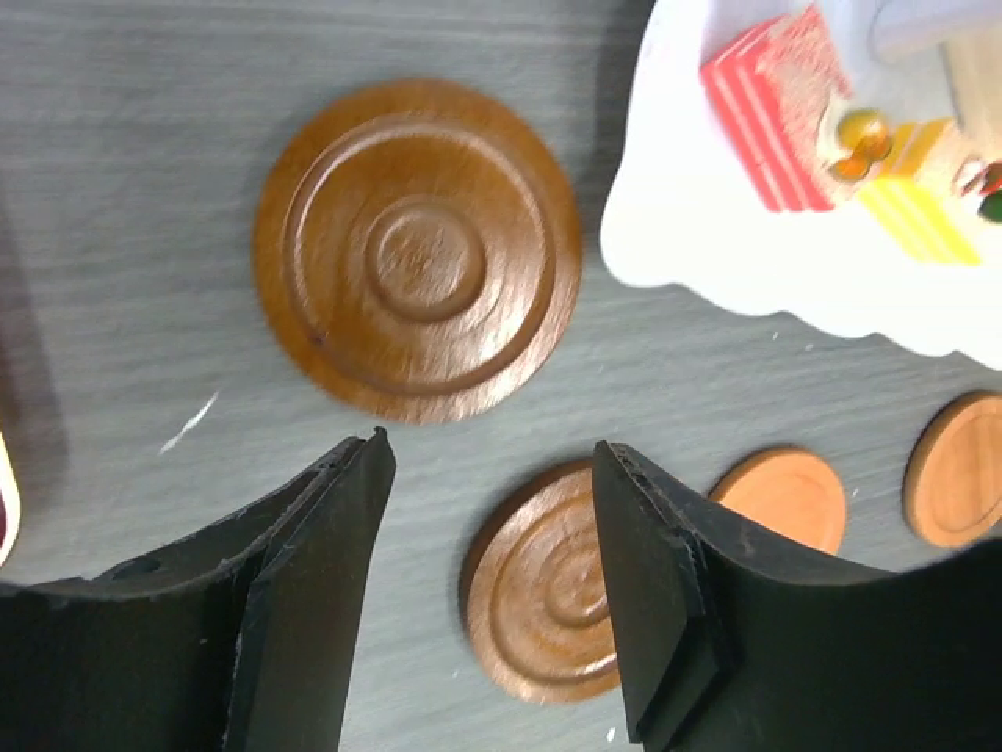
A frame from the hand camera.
Operator: How wide do my fingers need to spread to hold the brown coaster at (418, 227), in cm? Tell me briefly.
Robot: Something like 10.7 cm.
Operator: Which of the light orange-brown coaster at (955, 469) or the brown coaster at (418, 227) is the shorter distance from the camera? Tell me briefly.
Robot: Should be the brown coaster.
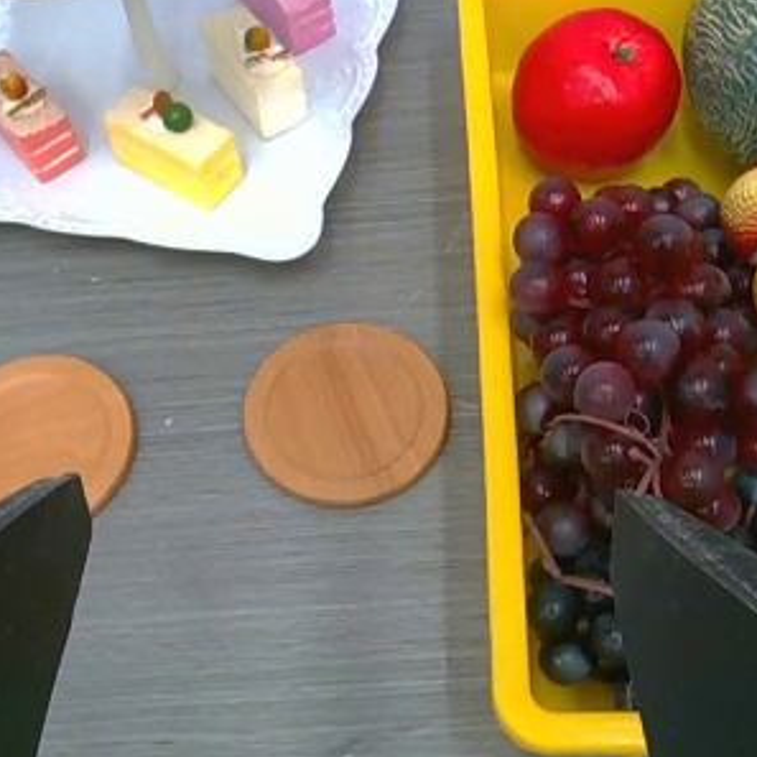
Operator: How wide do my fingers need to spread to hold the coaster at (347, 401), in cm? Tell me briefly.
Robot: Something like 8.7 cm.
